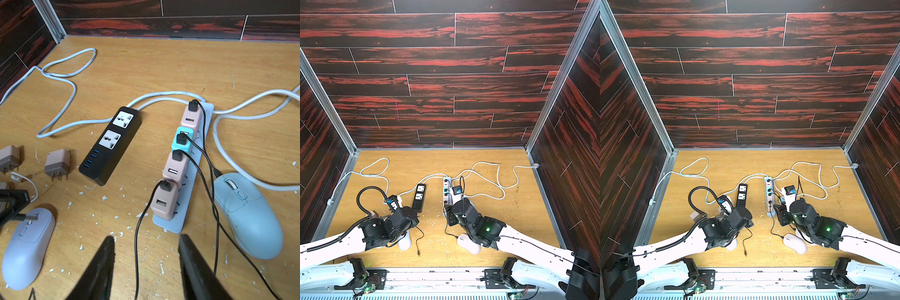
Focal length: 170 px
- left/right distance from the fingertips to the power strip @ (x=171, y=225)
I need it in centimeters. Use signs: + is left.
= -3.4
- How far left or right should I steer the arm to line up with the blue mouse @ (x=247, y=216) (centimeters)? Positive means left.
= -13.0
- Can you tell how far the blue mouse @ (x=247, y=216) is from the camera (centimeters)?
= 21.6
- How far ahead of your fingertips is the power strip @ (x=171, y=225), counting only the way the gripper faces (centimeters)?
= 10.4
